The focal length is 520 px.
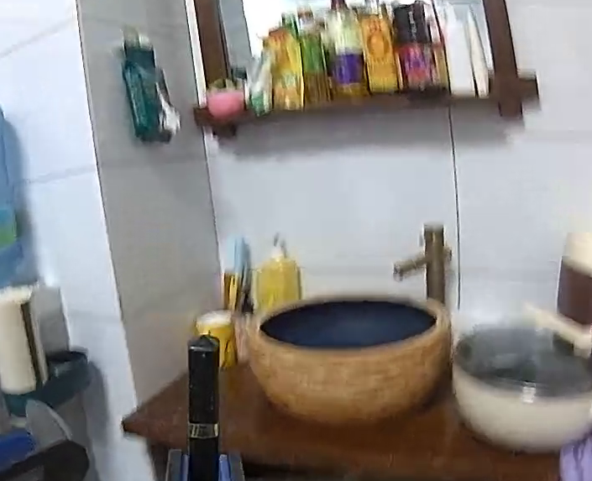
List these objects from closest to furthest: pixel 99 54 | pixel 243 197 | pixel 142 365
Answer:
pixel 99 54, pixel 142 365, pixel 243 197

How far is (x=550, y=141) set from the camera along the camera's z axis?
3.265 feet

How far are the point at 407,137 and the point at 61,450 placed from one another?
1.04 meters

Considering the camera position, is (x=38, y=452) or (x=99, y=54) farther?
(x=99, y=54)

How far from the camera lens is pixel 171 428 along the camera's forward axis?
0.87 metres

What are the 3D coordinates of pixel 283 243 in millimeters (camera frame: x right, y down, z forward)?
(-29, 8, 1219)

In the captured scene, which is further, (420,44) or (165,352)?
(165,352)

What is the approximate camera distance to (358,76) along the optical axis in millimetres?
1028

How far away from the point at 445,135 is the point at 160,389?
0.82 metres

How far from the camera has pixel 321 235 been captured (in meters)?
1.20

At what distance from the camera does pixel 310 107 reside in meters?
1.07

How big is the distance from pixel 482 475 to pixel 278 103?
81.8 centimetres

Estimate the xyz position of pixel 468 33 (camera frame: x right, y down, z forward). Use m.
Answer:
(0.359, -0.424, 0.947)

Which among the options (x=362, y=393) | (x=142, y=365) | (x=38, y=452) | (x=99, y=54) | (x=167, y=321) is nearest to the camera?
(x=38, y=452)

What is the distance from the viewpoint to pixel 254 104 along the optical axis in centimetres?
110.4

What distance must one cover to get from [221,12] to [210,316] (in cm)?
75.4

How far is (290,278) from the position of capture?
3.933ft

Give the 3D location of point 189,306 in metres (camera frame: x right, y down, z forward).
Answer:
(-0.244, 0.151, 1.159)

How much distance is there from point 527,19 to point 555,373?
72.6 centimetres

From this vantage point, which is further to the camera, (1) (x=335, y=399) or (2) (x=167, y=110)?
(2) (x=167, y=110)

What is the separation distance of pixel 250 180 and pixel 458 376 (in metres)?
0.69

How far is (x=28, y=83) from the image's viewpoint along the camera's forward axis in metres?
0.92

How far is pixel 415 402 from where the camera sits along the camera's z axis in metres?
0.84
